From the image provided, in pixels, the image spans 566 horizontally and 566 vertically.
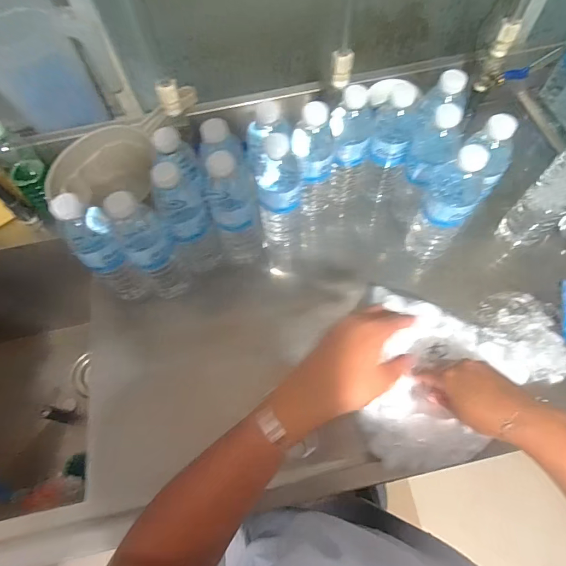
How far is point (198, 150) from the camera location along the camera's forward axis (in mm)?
493

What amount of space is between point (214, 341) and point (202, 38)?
0.51 m

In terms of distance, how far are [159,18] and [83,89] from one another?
17.4cm

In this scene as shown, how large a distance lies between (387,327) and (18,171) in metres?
0.65

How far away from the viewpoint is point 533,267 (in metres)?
0.62

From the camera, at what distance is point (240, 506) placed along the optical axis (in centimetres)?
30.9

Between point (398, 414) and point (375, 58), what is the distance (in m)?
0.64

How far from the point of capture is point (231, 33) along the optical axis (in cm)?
63.6

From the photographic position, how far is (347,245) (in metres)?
0.73

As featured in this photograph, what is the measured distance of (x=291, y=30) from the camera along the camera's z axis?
25.55 inches

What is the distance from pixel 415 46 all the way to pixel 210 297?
23.70 inches

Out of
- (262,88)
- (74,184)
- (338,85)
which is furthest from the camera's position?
(262,88)

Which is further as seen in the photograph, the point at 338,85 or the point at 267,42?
the point at 267,42

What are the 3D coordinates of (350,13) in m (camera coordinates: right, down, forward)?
(0.119, -0.471, 0.651)

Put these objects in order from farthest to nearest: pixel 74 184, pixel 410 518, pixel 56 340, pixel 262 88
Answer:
pixel 410 518 → pixel 56 340 → pixel 262 88 → pixel 74 184

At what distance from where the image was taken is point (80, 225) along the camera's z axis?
0.46 meters

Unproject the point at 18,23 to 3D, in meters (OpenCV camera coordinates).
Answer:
(-0.382, -0.373, 0.538)

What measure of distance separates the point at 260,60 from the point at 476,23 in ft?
1.31

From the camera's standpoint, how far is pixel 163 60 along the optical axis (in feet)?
2.05

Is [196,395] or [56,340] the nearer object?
[196,395]

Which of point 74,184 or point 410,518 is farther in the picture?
point 410,518

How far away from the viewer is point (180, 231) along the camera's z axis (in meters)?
0.50

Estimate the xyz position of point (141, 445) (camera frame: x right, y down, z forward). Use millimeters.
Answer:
(-198, 229, 515)
